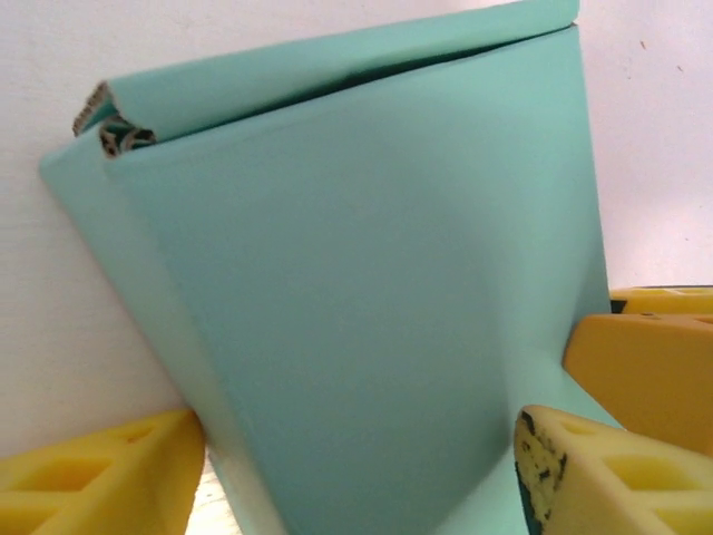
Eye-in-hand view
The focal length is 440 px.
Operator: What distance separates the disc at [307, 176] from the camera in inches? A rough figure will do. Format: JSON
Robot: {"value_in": null}
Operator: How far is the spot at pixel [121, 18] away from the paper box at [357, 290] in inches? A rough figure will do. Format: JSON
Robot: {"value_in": 3}
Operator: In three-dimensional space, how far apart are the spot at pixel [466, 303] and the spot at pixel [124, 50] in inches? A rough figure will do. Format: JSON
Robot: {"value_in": 3}
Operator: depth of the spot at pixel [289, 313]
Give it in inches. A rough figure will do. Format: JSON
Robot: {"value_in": 3}
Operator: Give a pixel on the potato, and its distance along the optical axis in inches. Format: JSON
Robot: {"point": null, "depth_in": null}
